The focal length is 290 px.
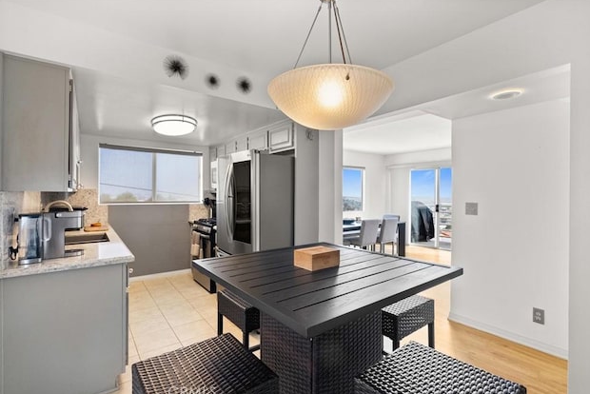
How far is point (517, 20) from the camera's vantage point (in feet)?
5.76

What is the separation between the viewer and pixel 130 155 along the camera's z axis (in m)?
4.53

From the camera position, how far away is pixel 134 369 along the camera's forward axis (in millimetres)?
1174

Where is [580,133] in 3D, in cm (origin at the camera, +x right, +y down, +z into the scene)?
(146, -32, 149)

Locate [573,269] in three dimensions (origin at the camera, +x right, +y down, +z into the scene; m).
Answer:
(1.45, 0.38, 1.52)

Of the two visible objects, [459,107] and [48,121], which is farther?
[459,107]

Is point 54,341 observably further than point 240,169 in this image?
No

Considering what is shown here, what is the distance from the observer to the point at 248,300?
1.20 m

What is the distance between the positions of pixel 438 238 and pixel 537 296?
4.50 meters

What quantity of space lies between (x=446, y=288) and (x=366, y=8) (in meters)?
3.79

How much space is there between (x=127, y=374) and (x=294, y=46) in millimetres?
2726

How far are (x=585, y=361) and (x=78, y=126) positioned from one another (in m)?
4.51

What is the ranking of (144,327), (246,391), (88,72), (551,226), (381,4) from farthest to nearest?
(144,327) > (551,226) > (88,72) > (381,4) > (246,391)

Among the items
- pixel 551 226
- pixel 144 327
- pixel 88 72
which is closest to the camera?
pixel 88 72

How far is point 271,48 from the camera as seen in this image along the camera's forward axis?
7.21 feet

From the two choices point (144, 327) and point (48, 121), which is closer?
point (48, 121)

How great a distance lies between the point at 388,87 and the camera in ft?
4.86

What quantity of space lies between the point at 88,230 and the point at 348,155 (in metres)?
5.37

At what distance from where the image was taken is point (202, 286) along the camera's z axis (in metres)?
4.12

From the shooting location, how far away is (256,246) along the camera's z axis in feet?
9.53

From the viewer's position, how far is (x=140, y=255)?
14.6ft

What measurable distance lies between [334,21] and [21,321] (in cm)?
259

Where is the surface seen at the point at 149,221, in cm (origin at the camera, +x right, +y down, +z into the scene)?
(-223, 37, 453)
